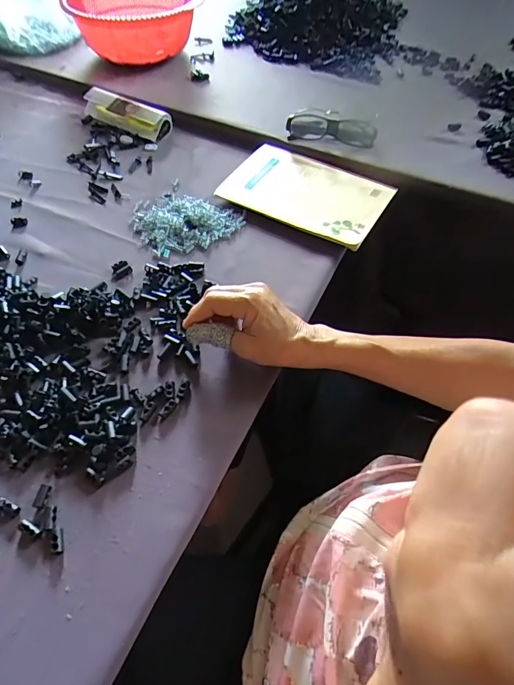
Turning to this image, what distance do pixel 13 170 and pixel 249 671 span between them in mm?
694

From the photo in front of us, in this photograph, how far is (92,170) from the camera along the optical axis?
59.7 centimetres

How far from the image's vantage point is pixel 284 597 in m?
0.320

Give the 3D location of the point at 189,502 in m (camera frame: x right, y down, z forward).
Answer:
(-0.054, 0.129, 0.326)

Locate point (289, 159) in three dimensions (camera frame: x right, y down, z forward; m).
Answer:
(0.047, -0.269, 0.591)

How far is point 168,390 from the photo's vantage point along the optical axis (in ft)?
1.245

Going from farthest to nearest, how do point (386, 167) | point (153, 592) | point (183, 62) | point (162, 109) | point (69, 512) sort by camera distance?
point (183, 62)
point (162, 109)
point (386, 167)
point (69, 512)
point (153, 592)

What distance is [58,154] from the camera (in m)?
0.622

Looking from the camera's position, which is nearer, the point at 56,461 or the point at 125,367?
the point at 56,461

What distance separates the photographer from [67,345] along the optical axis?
0.409 meters

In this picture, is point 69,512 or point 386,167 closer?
point 69,512

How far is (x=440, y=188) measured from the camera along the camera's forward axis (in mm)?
545

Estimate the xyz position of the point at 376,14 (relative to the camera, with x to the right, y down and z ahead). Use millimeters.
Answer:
(260, -715, 875)

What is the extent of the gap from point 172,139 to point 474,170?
461 millimetres

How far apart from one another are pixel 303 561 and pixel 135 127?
0.667 meters

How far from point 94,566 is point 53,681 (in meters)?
0.068

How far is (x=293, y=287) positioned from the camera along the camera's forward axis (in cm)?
46.6

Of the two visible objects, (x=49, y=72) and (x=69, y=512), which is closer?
(x=69, y=512)

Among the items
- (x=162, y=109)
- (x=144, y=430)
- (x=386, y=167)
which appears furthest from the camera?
(x=162, y=109)

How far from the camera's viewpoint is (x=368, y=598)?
274 mm

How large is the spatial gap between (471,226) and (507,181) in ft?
0.235

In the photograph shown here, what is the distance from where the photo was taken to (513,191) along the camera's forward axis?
53.6 centimetres

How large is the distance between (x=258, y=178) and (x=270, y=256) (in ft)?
0.462
